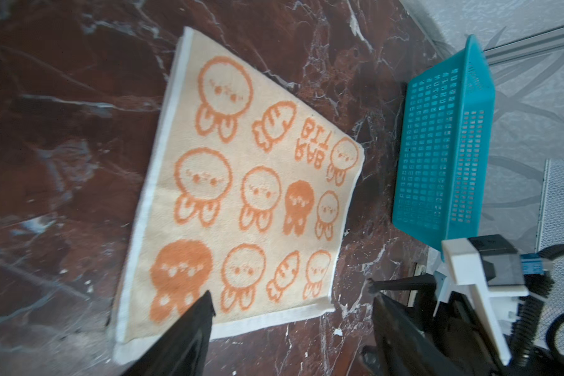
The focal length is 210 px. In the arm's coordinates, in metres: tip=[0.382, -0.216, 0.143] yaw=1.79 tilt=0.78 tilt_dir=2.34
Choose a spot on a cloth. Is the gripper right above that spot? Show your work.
Cloth: at (246, 195)
Going straight down, the gripper lands at: (196, 236)
Error right in the image ≈ 0.051 m
Error up in the image ≈ 0.031 m
Image right, in the arm's axes = (cos(yaw), sin(yaw)) = (cos(1.79), sin(1.79)) = (-0.217, 0.976)
Image up, in the arm's axes = (-sin(yaw), cos(yaw)) = (-0.976, -0.217)
Move = error right × image right + error up × image up = 0.051 × (-0.217, 0.976) + 0.031 × (-0.976, -0.217) = (-0.041, 0.043) m
Goal = tip + move = (0.382, -0.216) + (-0.041, 0.043) = (0.341, -0.173) m
Distance to move = √((-0.041)² + 0.043²) = 0.059 m
Lined up (within 0.02 m)? 0.059 ≥ 0.02, so no
